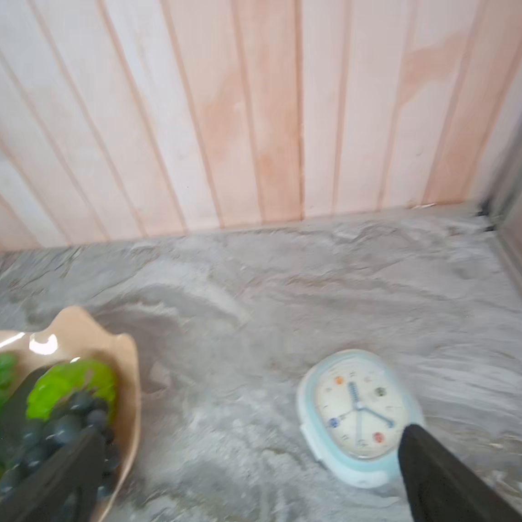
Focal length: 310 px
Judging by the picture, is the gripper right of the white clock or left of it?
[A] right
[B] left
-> [B]
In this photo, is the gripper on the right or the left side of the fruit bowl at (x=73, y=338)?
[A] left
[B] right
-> [B]
